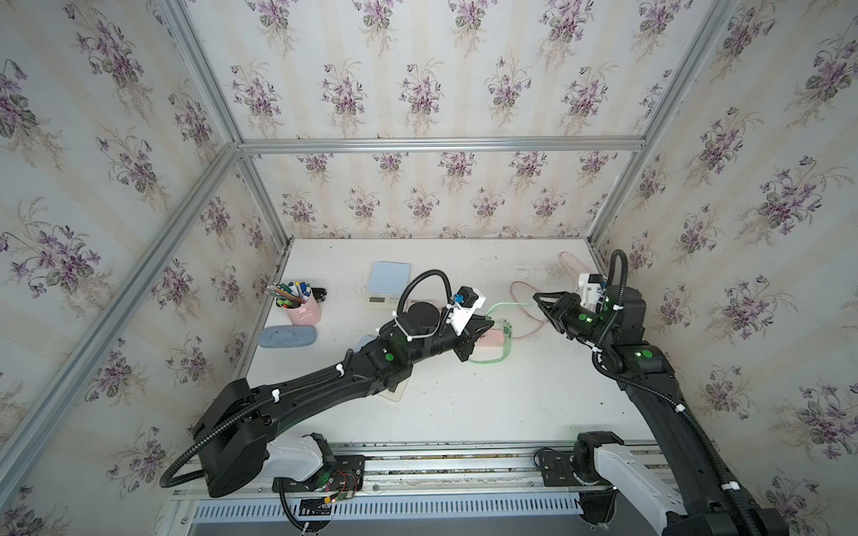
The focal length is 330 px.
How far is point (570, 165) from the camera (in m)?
1.050
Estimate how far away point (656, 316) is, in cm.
96.1
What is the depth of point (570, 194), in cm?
113.8
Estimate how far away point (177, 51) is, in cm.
74.3
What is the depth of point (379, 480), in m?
0.735
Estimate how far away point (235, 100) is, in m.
0.869
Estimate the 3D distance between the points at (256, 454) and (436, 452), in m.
0.482
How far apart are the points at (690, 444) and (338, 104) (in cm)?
102.4
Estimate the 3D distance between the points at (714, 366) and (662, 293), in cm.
22.7
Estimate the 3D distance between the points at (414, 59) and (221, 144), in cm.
57.3
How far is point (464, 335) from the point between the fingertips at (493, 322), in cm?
10.8
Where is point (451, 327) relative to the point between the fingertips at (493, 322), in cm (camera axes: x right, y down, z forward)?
-9.4, -0.1, -6.2
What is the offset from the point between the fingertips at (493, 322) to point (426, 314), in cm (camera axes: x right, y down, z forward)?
-14.1, -3.6, -13.7
